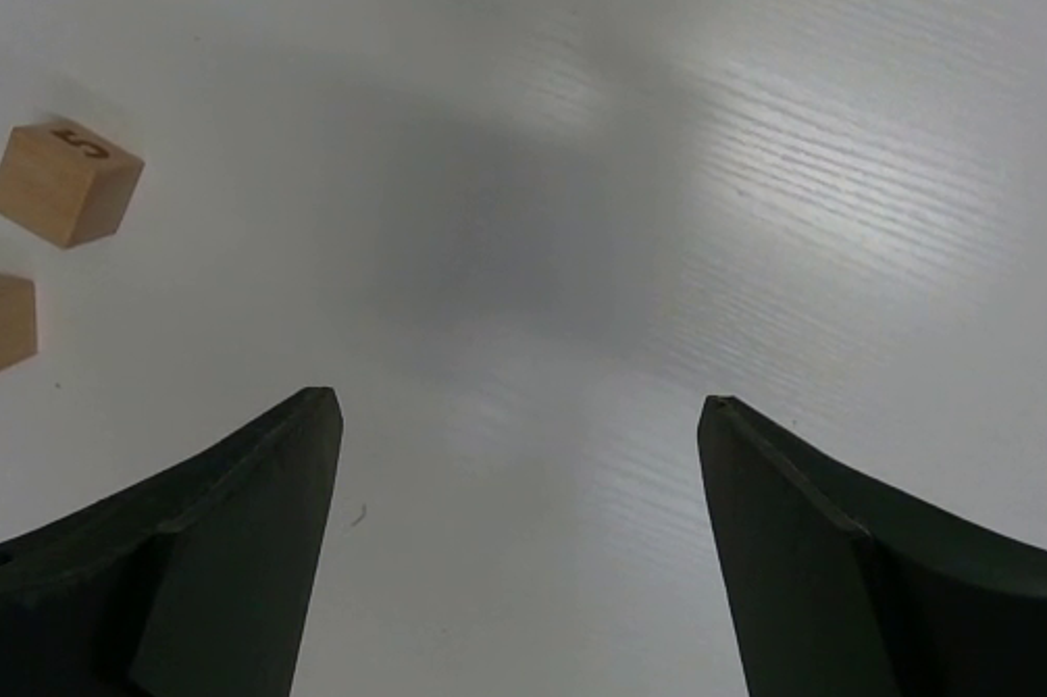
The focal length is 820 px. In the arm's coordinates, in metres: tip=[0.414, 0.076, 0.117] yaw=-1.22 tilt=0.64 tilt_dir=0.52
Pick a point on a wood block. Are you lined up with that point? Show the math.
Wood block: at (65, 182)
Where the gripper would land, going straight down: (562, 272)
Offset right in the picture ~ -0.156 m
Offset up in the picture ~ 0.033 m
Picture right, in the arm's axes = (cos(yaw), sin(yaw)) = (cos(-1.22), sin(-1.22)) = (0.344, -0.939)
Picture up, in the arm's axes = (-sin(yaw), cos(yaw)) = (0.939, 0.344)
Move = offset right * picture right + offset up * picture up = -0.156 * (0.344, -0.939) + 0.033 * (0.939, 0.344) = (-0.023, 0.158) m
New position = tip + move = (0.414, 0.076) + (-0.023, 0.158) = (0.391, 0.234) m
Distance to move = sqrt((-0.023)**2 + 0.158**2) = 0.160 m
Lined up (within 0.02 m)? 0.160 >= 0.02, so no
